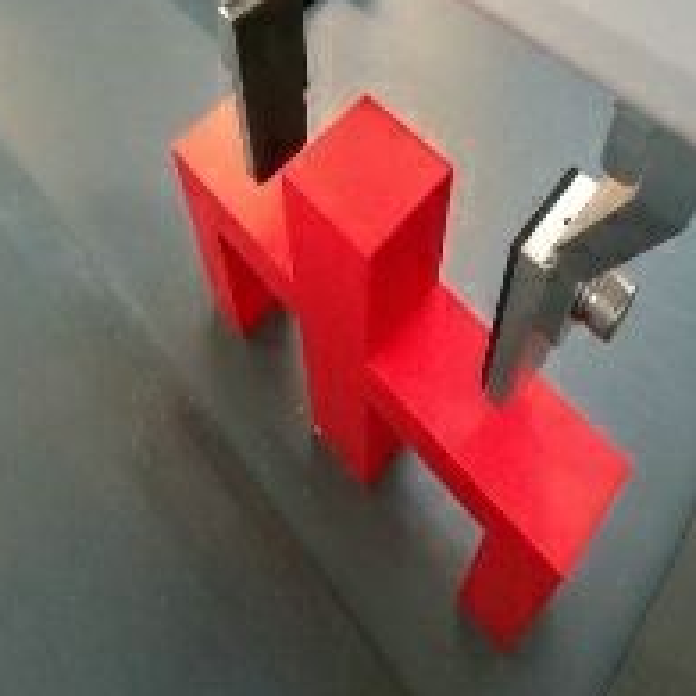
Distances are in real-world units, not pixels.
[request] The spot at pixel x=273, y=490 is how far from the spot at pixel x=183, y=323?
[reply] approximately 7.3 centimetres
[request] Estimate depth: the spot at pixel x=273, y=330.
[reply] approximately 24.0 centimetres
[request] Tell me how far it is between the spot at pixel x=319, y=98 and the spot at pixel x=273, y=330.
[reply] approximately 11.4 centimetres
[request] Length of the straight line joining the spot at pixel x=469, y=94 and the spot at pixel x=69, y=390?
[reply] approximately 22.5 centimetres
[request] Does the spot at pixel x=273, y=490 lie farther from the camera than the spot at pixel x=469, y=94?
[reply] nope
